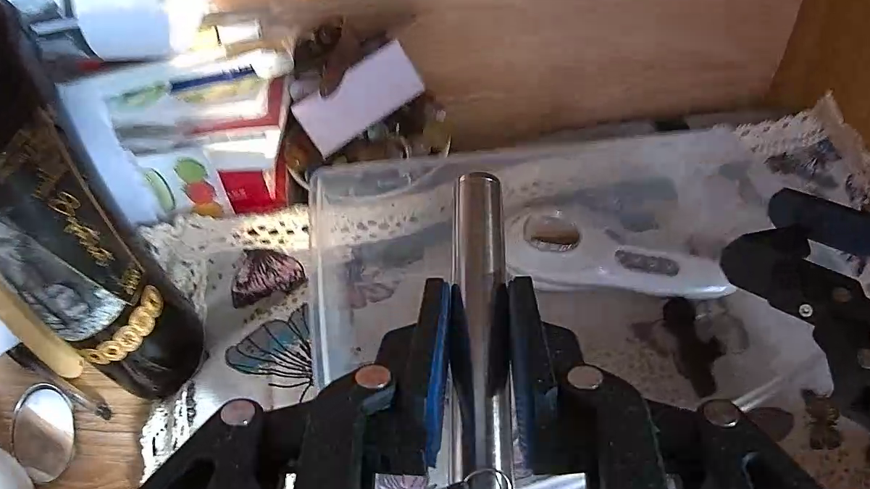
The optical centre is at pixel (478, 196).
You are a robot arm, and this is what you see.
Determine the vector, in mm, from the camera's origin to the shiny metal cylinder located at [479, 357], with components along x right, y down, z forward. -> [-1, 46, 109]
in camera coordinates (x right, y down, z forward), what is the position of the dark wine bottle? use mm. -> [-155, 61, 152]
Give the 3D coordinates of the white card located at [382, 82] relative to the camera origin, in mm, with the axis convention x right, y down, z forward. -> [-55, -54, 239]
